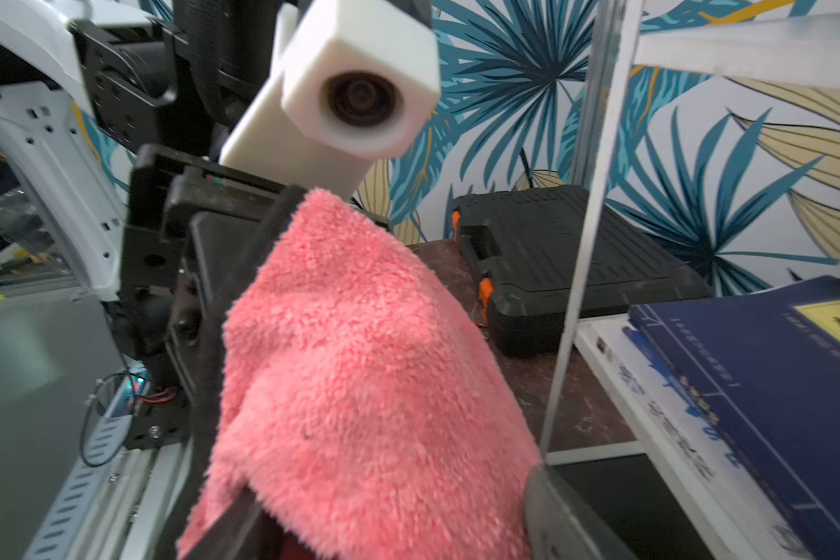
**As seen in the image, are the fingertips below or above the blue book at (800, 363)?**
The fingertips appear below the blue book at (800, 363) in the image.

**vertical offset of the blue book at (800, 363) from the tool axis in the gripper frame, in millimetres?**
Go 33 mm down.

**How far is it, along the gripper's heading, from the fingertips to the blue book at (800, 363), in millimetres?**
About 87 mm along the axis.

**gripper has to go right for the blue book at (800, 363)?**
Yes.

